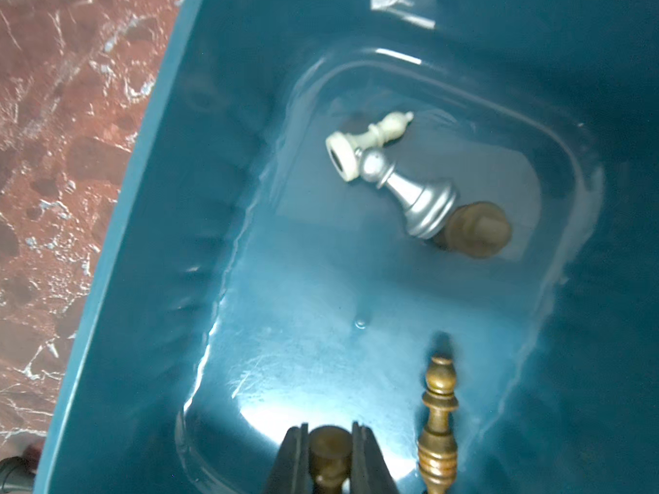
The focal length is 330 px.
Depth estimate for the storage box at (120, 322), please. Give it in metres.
approx. 0.111 metres

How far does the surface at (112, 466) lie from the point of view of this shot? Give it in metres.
approx. 0.131 metres

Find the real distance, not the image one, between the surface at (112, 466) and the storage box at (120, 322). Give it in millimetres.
approx. 66 millimetres

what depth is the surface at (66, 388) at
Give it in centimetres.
approx. 10.4 centimetres

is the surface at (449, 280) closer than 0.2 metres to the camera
yep

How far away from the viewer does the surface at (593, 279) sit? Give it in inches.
approx. 5.0 inches

